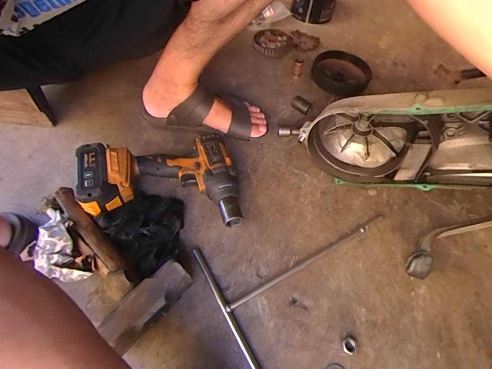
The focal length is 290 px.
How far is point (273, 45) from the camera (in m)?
0.74
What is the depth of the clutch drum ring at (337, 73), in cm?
68.8
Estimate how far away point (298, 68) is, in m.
0.68
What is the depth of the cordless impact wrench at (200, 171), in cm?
47.2
